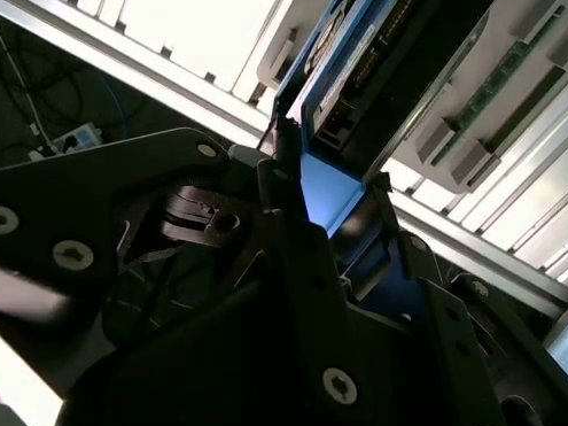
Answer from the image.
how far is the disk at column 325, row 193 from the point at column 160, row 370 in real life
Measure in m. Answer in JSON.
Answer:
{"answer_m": 0.078}
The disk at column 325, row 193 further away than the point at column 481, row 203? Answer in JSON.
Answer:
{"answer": false}
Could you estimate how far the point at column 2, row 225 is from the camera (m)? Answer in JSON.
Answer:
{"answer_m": 0.067}
